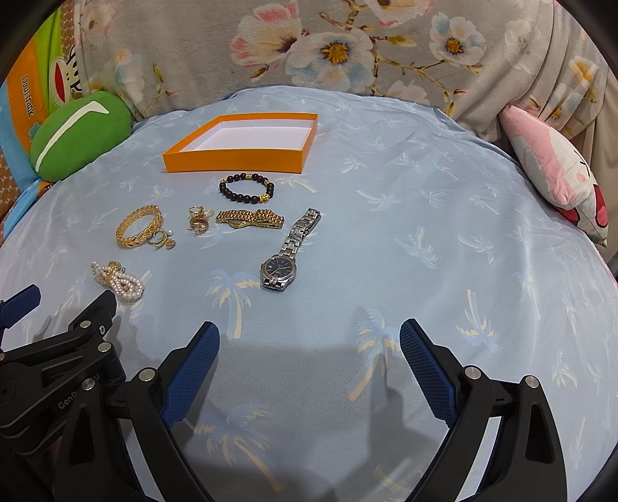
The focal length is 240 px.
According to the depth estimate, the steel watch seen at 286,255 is 7in from the camera.
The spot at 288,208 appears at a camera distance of 9in.
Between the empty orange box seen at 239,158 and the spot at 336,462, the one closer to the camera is the spot at 336,462.
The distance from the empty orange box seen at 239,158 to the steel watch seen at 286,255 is 7in.
